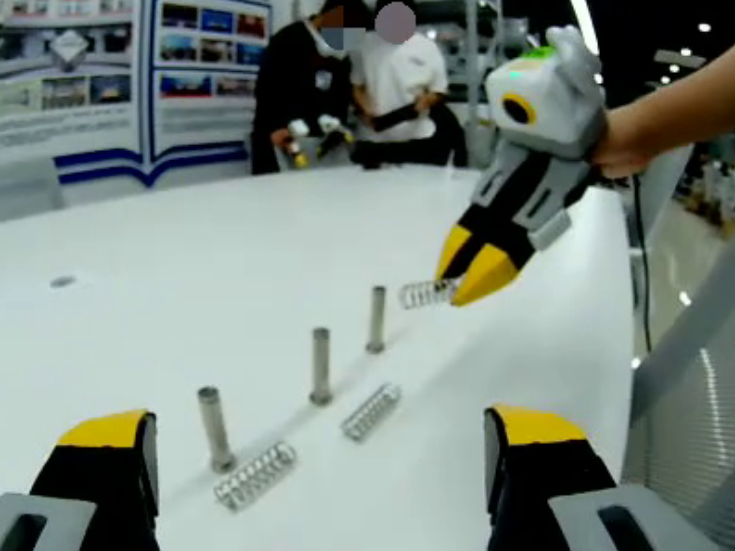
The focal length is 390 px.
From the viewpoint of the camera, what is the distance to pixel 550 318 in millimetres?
398

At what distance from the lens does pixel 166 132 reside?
202.0 centimetres

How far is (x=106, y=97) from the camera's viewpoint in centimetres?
164.3

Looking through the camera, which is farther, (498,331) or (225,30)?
(225,30)

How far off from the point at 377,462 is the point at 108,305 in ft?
1.107

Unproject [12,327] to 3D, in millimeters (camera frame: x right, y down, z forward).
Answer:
(-370, 70, 289)

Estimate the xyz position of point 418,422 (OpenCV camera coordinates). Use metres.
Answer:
(0.037, 0.101, 0.258)

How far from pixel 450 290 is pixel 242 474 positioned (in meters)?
0.179

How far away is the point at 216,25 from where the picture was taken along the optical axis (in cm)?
202.5

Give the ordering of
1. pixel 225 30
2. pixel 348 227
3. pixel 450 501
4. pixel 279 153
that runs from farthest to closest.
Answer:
pixel 225 30 > pixel 279 153 > pixel 348 227 > pixel 450 501

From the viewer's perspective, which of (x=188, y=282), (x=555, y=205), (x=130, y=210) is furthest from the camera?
(x=130, y=210)

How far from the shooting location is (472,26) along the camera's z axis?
6.197ft

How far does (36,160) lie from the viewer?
2.632 ft

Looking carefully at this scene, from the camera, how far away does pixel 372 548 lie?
164 mm

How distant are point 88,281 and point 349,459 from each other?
417 millimetres

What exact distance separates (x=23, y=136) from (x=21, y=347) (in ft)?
6.258

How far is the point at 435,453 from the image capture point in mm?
230

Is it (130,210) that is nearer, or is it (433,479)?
(433,479)

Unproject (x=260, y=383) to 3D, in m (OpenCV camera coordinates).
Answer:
(-0.079, 0.084, 0.286)

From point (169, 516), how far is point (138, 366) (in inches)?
6.22

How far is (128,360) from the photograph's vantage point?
0.286 m

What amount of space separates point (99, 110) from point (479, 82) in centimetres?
225.0

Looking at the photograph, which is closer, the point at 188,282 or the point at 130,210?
the point at 188,282
